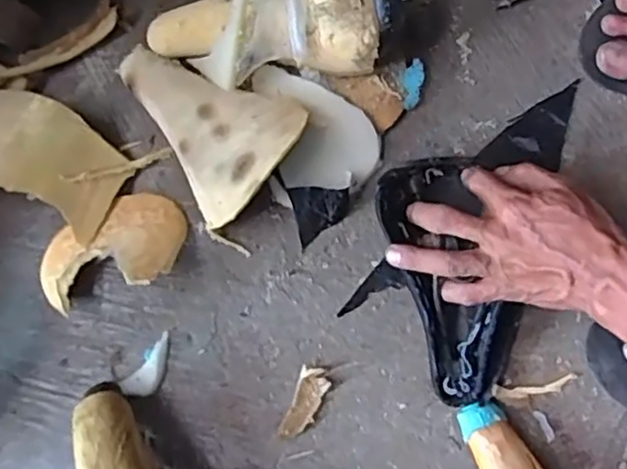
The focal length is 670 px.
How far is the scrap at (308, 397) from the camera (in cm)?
54.7
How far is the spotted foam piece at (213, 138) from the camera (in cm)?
57.7
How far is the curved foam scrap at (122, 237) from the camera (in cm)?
55.6
